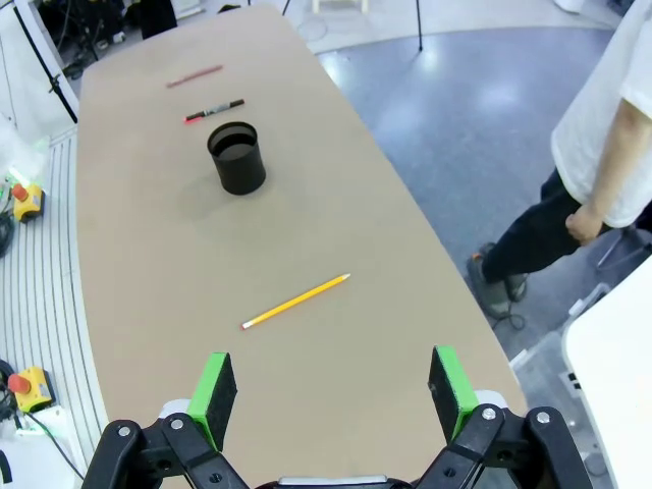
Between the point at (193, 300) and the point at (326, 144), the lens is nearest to the point at (193, 300).
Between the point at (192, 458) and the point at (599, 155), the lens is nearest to the point at (192, 458).
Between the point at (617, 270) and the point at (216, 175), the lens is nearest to the point at (216, 175).
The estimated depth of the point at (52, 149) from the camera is 0.877 metres.
